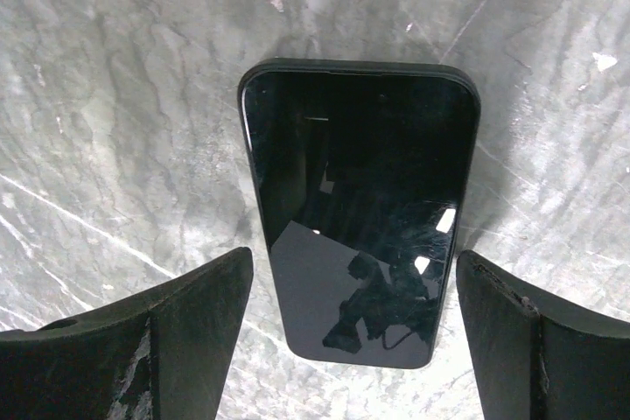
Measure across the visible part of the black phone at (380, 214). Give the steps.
Actual span ≈ 7.1 cm
Edge pixels: (259, 210), (458, 218)
Span in pixels = √((458 − 259)² + (218 − 210)²) = 199 px
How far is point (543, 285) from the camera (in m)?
0.159
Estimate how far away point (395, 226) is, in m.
0.138
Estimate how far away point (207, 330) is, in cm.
10.7
